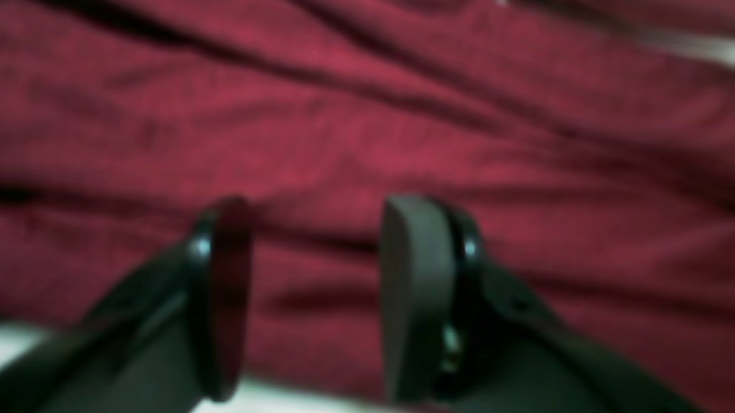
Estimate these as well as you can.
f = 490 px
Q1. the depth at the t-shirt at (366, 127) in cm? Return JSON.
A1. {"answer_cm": 22.2}

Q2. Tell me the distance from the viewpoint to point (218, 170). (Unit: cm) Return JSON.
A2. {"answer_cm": 20.1}

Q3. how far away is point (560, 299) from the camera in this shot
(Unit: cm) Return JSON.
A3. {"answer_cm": 20.7}

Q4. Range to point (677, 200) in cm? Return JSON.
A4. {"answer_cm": 24.2}

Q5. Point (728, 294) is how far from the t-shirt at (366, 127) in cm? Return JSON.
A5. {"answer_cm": 16.8}

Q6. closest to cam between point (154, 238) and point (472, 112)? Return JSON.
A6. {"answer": "point (154, 238)"}

